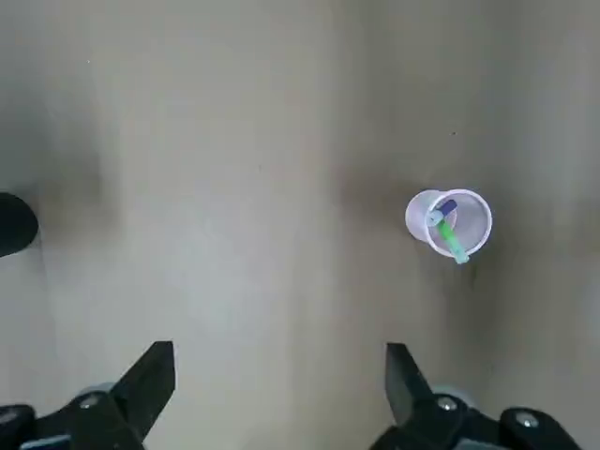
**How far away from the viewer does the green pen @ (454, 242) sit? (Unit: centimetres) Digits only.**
47.5

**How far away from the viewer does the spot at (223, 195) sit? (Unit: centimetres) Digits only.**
55.6

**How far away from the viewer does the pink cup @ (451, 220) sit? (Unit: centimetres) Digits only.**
53.9

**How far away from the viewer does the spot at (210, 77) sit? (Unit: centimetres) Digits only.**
52.8

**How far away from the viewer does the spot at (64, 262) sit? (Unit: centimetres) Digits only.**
56.4

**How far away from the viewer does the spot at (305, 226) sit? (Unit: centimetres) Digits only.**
56.7

